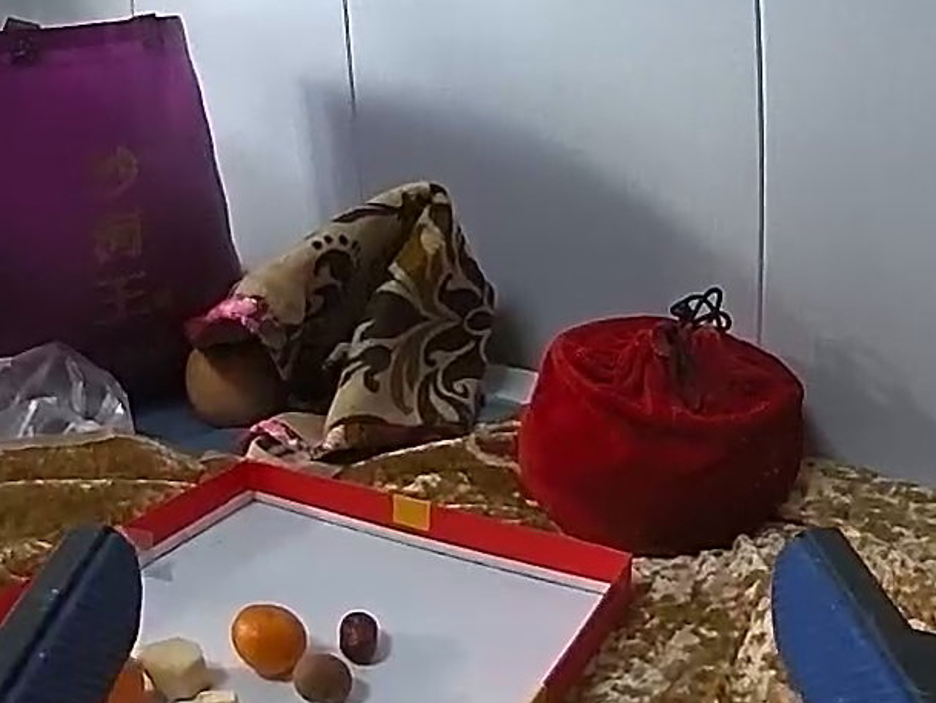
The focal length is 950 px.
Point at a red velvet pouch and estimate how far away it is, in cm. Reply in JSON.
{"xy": [660, 433], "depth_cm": 49.5}
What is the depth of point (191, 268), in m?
0.729
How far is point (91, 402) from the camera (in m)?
0.624
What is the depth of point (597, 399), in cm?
51.9
